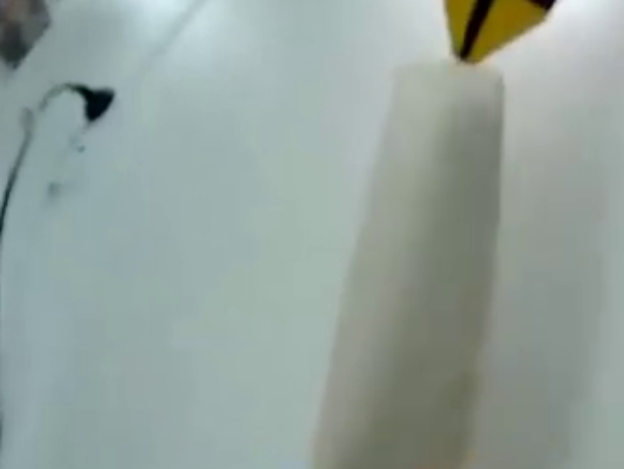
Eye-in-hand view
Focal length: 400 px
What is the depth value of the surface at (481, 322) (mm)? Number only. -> 157
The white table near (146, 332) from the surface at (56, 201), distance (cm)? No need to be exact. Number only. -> 19
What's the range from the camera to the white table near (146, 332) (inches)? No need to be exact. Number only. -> 8
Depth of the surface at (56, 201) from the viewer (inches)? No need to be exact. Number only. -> 12
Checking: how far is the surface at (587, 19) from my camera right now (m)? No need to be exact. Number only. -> 0.23
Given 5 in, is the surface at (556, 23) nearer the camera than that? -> no
